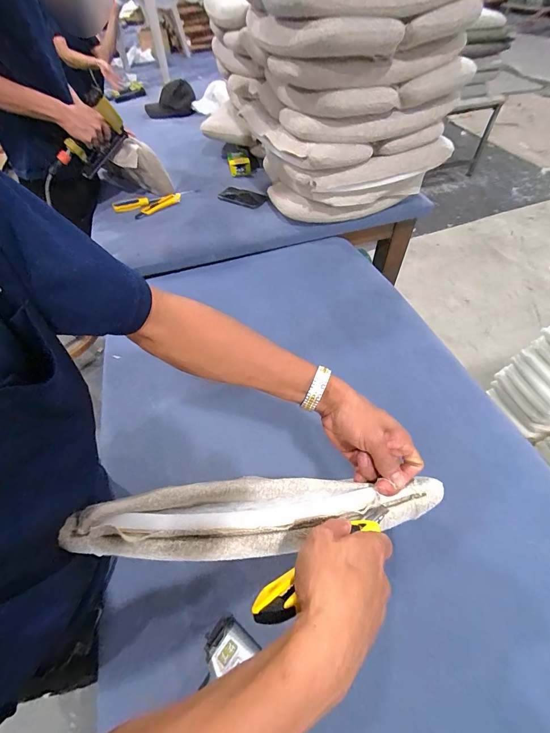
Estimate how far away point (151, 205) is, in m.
1.081
